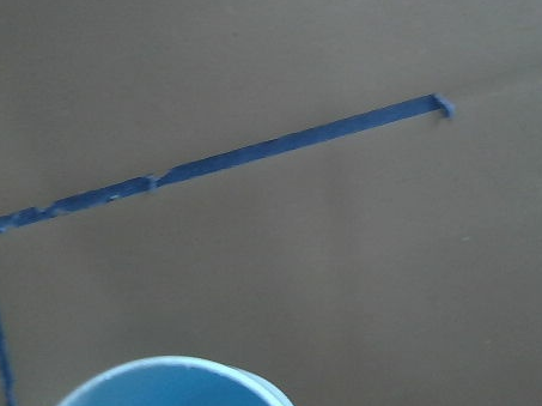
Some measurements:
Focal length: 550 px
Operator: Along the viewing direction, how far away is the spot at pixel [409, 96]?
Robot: Roughly 330 millimeters from the viewpoint.
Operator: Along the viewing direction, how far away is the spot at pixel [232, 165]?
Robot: Roughly 342 millimeters from the viewpoint.
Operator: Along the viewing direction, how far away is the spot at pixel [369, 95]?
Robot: Roughly 333 millimeters from the viewpoint.
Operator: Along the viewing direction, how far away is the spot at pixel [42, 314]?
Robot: Roughly 354 millimeters from the viewpoint.
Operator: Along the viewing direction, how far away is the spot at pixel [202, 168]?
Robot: Roughly 344 millimeters from the viewpoint.
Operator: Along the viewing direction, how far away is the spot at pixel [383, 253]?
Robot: Roughly 331 millimeters from the viewpoint.
